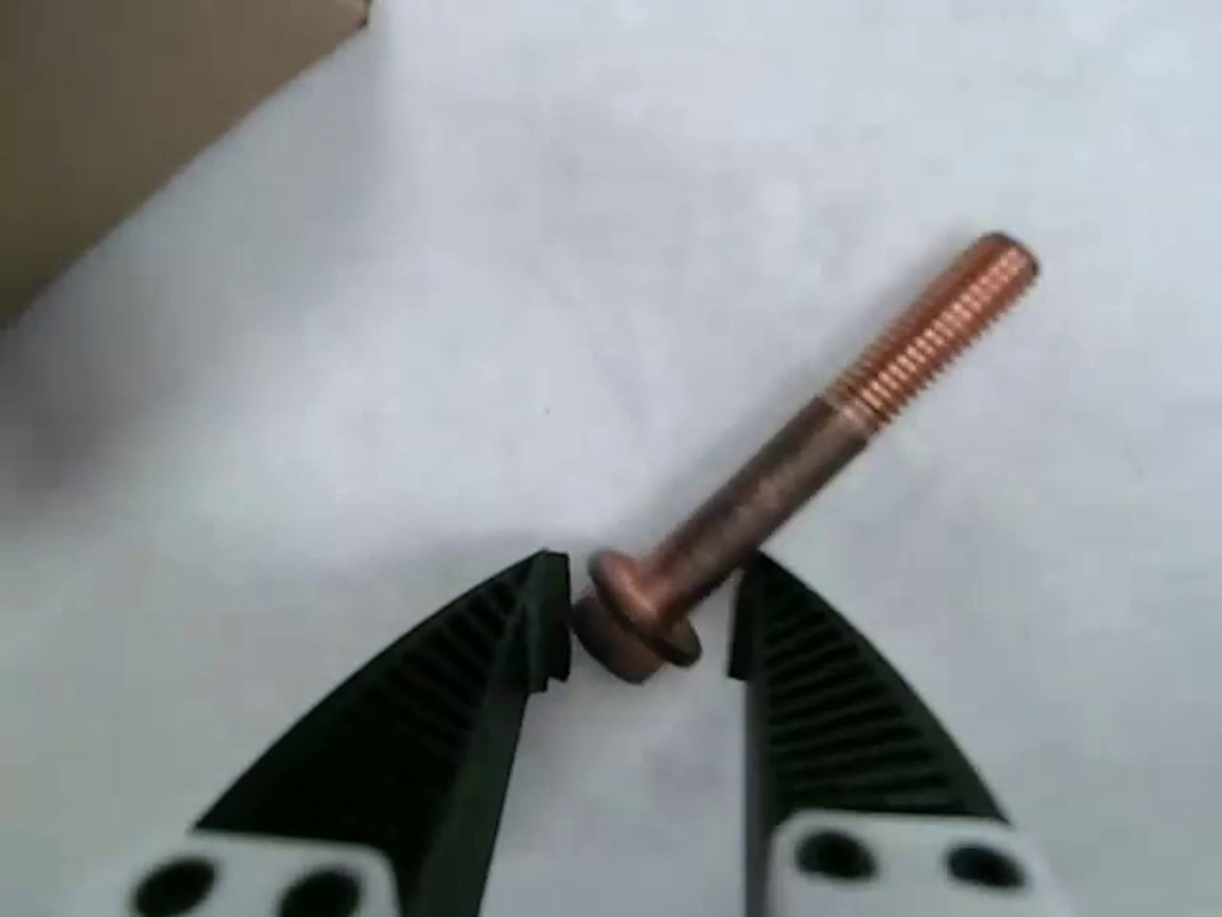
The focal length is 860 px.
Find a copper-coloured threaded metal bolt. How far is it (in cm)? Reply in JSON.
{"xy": [802, 449], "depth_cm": 12.1}
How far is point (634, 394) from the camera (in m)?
0.123
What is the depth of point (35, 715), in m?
0.142
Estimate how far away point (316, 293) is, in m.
0.121
